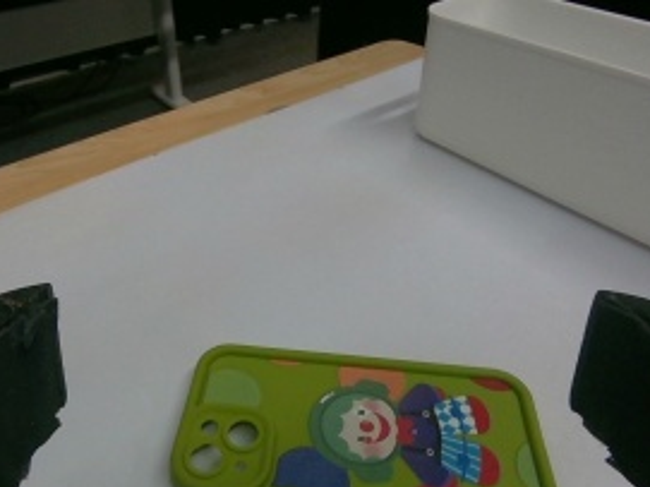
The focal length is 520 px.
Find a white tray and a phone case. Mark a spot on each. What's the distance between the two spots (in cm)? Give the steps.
White tray: at (612, 109), depth ≈ 29.4 cm
Phone case: at (375, 442), depth ≈ 21.4 cm
Difference in the image plane ≈ 22.5 cm
Depth difference = 29.4 − 21.4 = 8.0 cm
Total distance = √(difference in the image plane² + depth difference²) = √(22.5² + 8.0²) = 23.9 cm
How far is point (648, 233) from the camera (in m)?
0.313
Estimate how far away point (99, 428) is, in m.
0.231
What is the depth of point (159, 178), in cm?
38.0
